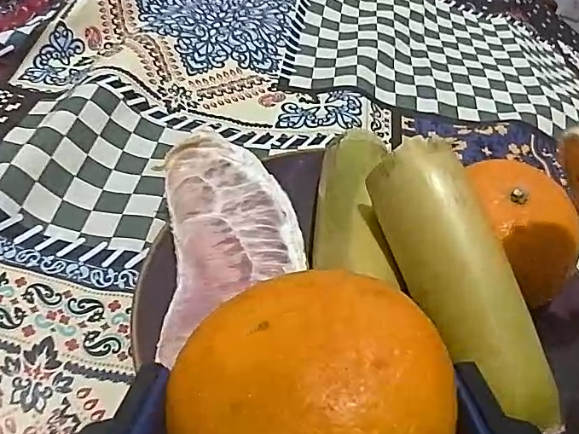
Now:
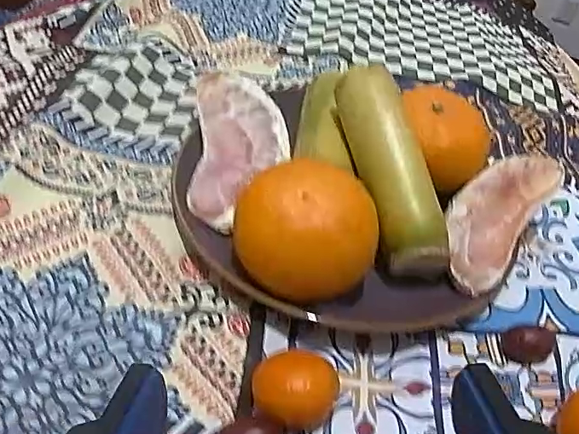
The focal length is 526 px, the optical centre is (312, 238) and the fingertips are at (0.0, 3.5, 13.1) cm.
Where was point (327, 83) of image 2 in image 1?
[355, 156]
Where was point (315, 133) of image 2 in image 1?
[344, 239]
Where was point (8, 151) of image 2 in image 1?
out of view
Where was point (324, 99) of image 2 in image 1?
[352, 185]
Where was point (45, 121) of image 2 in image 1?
out of view
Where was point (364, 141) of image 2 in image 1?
[424, 257]
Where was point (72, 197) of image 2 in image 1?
out of view
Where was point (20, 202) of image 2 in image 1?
out of view
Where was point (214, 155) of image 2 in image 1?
[193, 283]
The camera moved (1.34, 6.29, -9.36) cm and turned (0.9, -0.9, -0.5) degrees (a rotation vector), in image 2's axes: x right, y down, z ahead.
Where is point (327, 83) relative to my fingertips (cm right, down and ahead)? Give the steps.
Match in image 1: (355, 156)
Lens distortion: small
Corrected for the turn = (355, 156) rotated by (-0.9, 0.9, 0.5) degrees = (364, 165)
Parallax in y = 165 - 83 = 82 px
Pixels from centre = 165 - 238 = -73 px
Depth = (focal length * move down - pixels from centre * move ahead) / parallax = (526 * 6.29 - (-73) * (-9.36)) / 82 = (3308.54 - 683.28) / 82 = 2625.26 / 82 = 32.0 cm
Right of the camera: about 0.9 cm
Down from the camera: about -9.8 cm
From the fingertips = (right, down, depth) - fingertips = (0.9, -9.8, 32.0) - (0.0, 3.5, 13.1) = (0.9, -13.3, 18.9) cm
If I closed now, would that point be between the fingertips? no
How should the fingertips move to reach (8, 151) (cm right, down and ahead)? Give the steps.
Match in image 1: out of view, so can't triangulate
Depth by eye: about 24.5 cm
Right of the camera: about -16.3 cm
Down from the camera: about -4.7 cm
From the fingertips = (right, down, depth) - fingertips = (-16.3, -4.7, 24.5) - (0.0, 3.5, 13.1) = (-16.3, -8.2, 11.4) cm
If I closed now, would that point be between the fingertips? no
